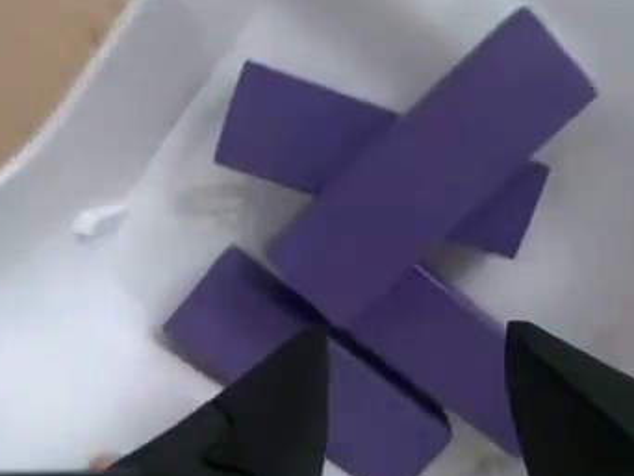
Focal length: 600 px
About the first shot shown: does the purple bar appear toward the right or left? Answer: Right
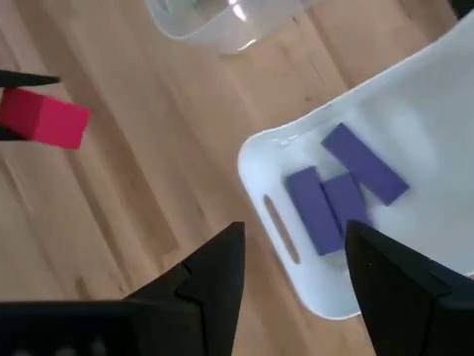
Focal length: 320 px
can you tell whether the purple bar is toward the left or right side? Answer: Right
